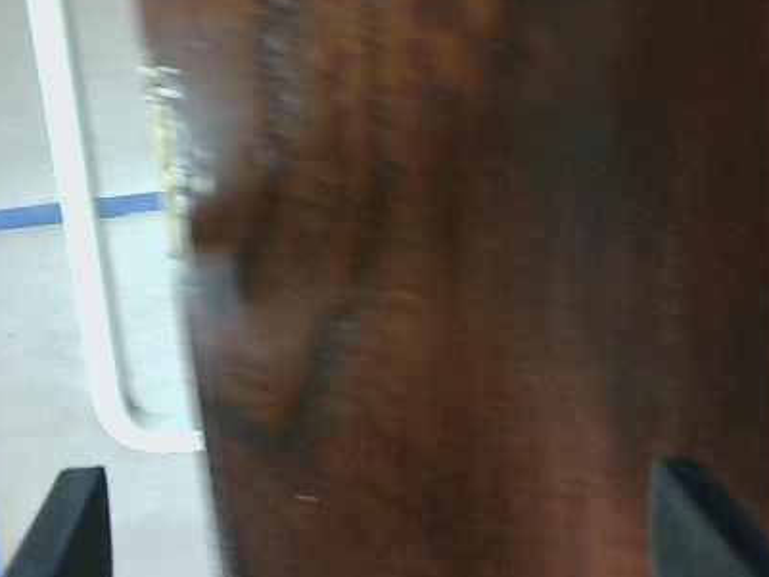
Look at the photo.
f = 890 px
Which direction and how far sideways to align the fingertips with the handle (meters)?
0.095 to the left
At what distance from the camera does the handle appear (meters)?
0.444
